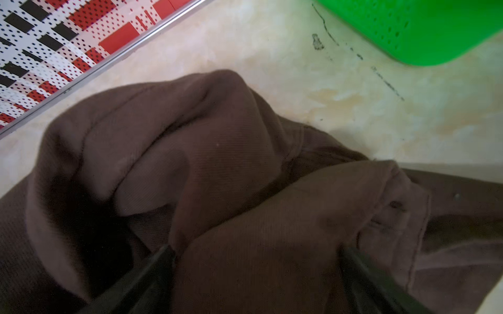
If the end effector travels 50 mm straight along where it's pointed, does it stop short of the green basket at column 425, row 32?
Yes
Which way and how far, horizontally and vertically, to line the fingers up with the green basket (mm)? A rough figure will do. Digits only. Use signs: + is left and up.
[-126, +106]
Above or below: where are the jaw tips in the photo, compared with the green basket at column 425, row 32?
Below
